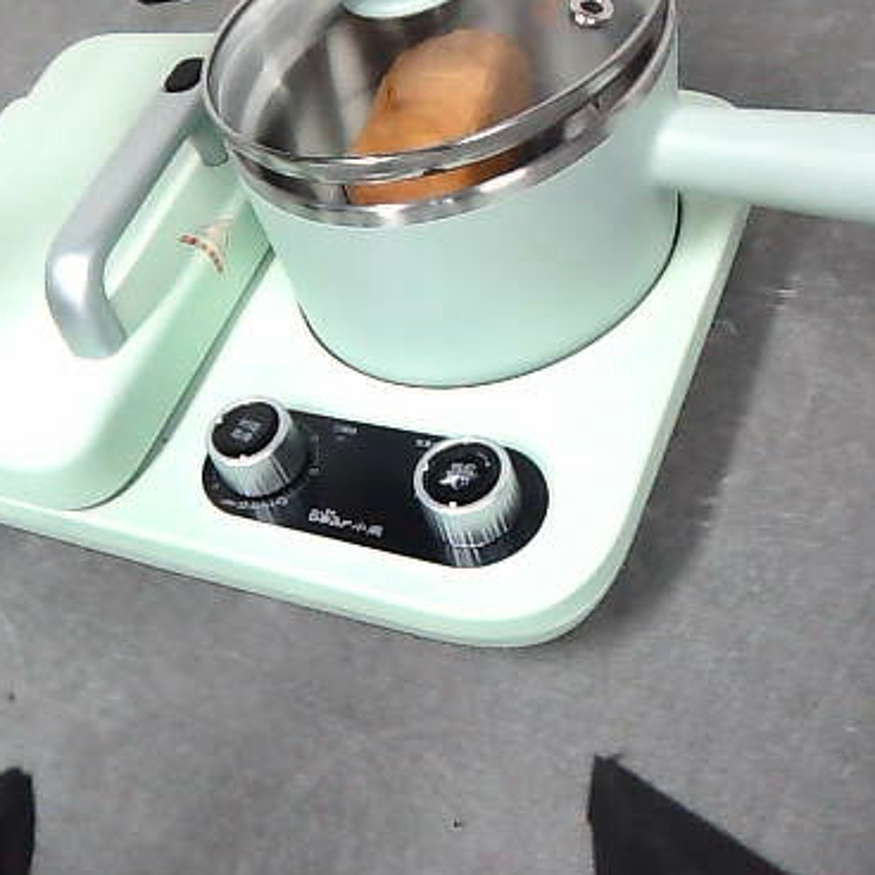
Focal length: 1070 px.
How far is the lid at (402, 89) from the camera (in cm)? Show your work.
True size ≈ 13.9 cm
Edge pixels: (208, 89), (619, 89)
Apparent size = 619 − 208 = 411 px
Depth = focal length × true size ÷ apparent size = 1070 × 13.9 ÷ 411 = 36.2 cm
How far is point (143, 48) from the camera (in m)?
0.529
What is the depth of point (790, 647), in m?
0.365
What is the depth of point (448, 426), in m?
0.390
